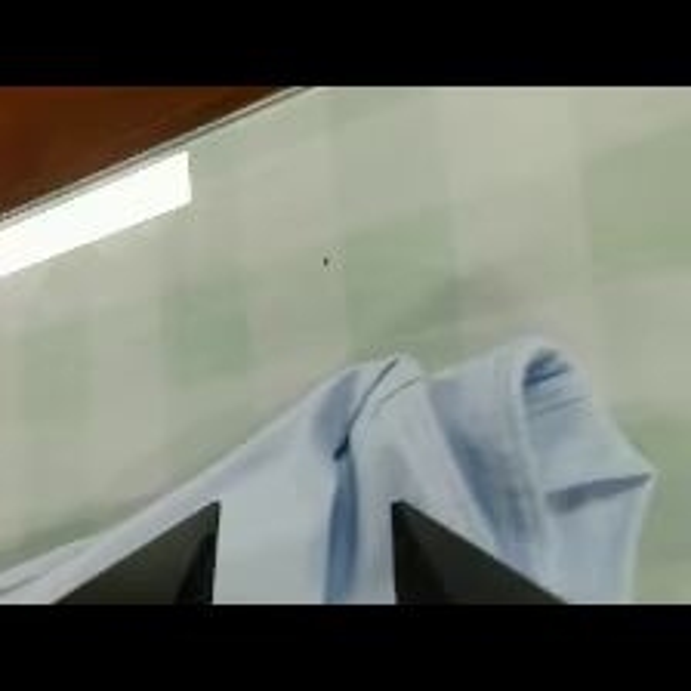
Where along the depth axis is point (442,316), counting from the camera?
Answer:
225 millimetres.
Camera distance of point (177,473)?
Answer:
266 millimetres.
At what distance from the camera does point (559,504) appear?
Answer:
200 millimetres.
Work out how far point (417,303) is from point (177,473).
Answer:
110 millimetres.
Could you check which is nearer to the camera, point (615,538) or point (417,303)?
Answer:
Point (615,538).
